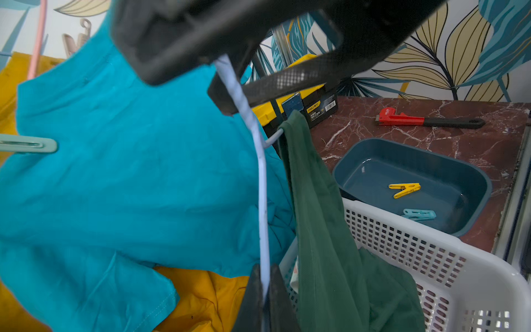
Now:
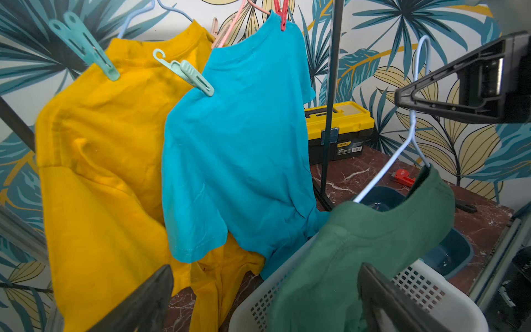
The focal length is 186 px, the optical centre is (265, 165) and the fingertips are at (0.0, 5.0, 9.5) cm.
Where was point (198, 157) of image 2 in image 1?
[79, 234]
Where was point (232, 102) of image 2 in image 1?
[103, 140]
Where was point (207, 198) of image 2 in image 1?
[125, 270]
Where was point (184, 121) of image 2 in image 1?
[16, 206]
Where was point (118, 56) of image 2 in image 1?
out of view
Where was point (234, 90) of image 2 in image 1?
[97, 125]
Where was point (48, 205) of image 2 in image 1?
out of view
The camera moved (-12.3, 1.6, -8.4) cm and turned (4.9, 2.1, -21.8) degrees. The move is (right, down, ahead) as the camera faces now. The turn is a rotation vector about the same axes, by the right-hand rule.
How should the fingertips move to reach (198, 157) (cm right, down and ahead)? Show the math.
Same point in image 1: (79, 234)
Lens distortion: small
Corrected for the turn = (79, 234) rotated by (-4.9, -2.1, 21.8) degrees = (45, 174)
Shift in x = 45 - 198 = -153 px
Pixels from centre = 45 - 265 = -220 px
Depth = (focal length * move right - pixels from centre * move ahead) / shift = (186 * (-12.3) - (-220) * (-8.4)) / (-153) = (-2287.8 - 1848) / (-153) = -4135.8 / (-153) = 27.0 cm
Right of the camera = (x - centre x) * depth / focal length = (198 - 265) * 27.0 / 186 = -9.7 cm
Down from the camera = (y - centre y) * depth / focal length = (157 - 165) * 27.0 / 186 = -1.2 cm
From the fingertips = (right, down, depth) - fingertips = (-9.7, -1.2, 27.0) - (0.0, 5.0, 9.5) = (-9.7, -6.2, 17.5) cm
Between the fingers? no
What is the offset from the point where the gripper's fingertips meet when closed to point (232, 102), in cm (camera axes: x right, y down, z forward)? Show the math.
Same point in image 1: (103, 140)
Lens distortion: small
Corrected for the turn = (103, 140) rotated by (-4.9, -2.1, 21.8) degrees = (113, 95)
Shift in x = 113 - 232 = -119 px
Pixels from centre = 113 - 265 = -152 px
Depth = (focal length * move right - pixels from centre * move ahead) / shift = (186 * (-12.3) - (-152) * (-8.4)) / (-119) = (-2287.8 - 1276.8) / (-119) = -3564.6 / (-119) = 30.0 cm
Right of the camera ≈ -5.3 cm
Down from the camera ≈ -9.5 cm
From the fingertips = (right, down, depth) - fingertips = (-5.3, -9.5, 30.0) - (0.0, 5.0, 9.5) = (-5.3, -14.5, 20.5) cm
Between the fingers? no
